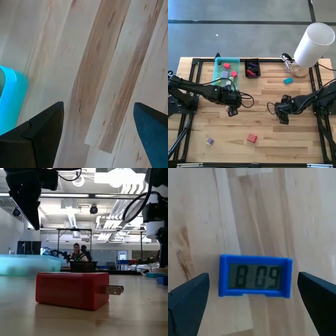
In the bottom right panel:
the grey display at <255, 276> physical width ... 32 millimeters
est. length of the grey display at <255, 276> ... 63 millimeters
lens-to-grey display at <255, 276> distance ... 130 millimeters
